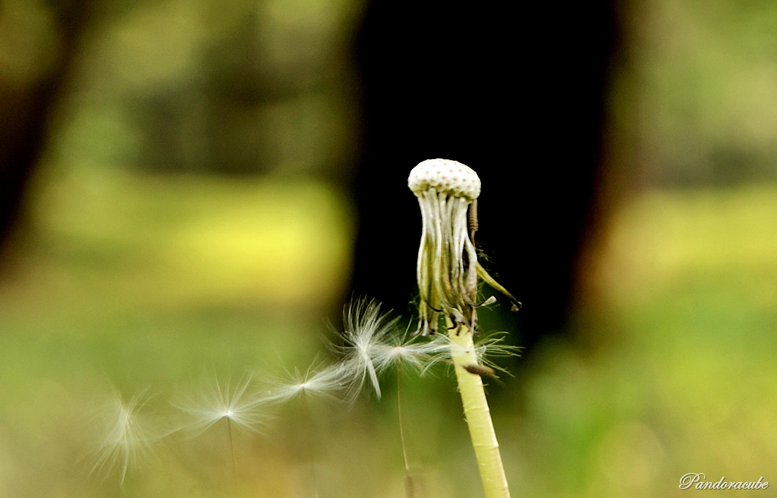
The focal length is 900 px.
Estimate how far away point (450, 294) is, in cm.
11.8
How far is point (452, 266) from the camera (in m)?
0.12
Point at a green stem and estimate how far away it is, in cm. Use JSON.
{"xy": [477, 414], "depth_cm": 11.1}
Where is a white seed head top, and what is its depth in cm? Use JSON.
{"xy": [445, 178], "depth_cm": 11.3}
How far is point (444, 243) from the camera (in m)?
0.12
